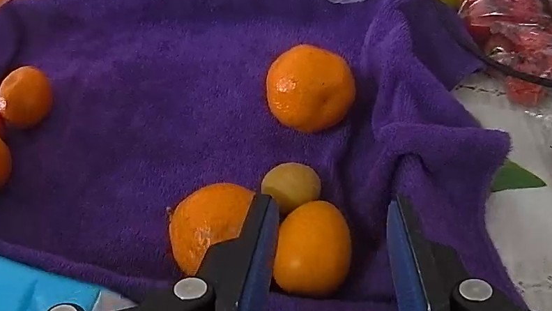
camera depth of the orange fruit located at (310, 82) - 20 centimeters
required jaw opening for the orange fruit located at (310, 82) - 4 centimeters
viewer distance to the yellow fruit located at (290, 183) - 18 centimeters
